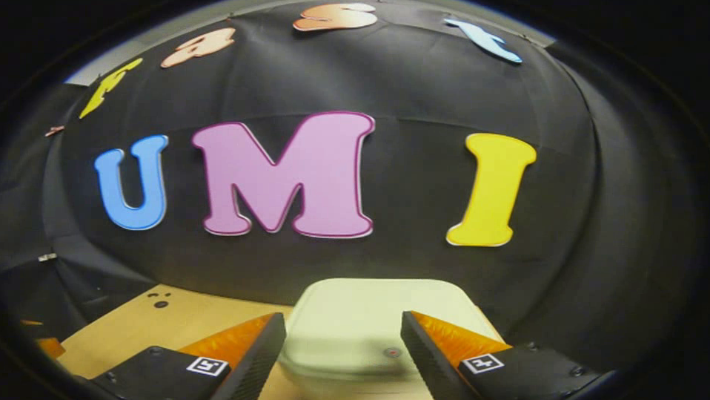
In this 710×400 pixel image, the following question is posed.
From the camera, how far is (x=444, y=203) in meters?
0.435

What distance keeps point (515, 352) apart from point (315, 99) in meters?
0.455

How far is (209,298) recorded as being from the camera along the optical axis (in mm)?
584

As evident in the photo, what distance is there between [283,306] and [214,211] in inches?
13.24

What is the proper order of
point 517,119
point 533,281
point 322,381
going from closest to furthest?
1. point 322,381
2. point 517,119
3. point 533,281

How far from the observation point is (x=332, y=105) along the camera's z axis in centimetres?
39.4

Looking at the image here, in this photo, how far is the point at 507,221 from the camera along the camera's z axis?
1.447ft

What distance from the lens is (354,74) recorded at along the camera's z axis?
1.259 ft

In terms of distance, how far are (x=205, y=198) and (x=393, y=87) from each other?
0.455 m

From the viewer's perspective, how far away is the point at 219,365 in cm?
5.9

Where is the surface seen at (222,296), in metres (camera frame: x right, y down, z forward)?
(-0.401, 0.319, 0.572)

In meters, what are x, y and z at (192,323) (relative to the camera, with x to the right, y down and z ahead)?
(-0.486, 0.399, 0.482)

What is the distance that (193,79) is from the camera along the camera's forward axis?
1.233ft

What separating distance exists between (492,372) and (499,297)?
24.56 inches

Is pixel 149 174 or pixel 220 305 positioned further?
pixel 220 305

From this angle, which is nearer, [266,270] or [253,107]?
[253,107]

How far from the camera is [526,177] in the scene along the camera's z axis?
15.98 inches

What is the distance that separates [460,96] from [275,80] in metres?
0.352

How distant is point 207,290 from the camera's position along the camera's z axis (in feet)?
1.820

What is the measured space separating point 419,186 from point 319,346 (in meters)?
0.346

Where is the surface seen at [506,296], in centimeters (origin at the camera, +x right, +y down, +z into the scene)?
(44.1, 28.9, 51.5)

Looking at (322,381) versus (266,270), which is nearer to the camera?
(322,381)

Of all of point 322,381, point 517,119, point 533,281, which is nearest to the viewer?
point 322,381
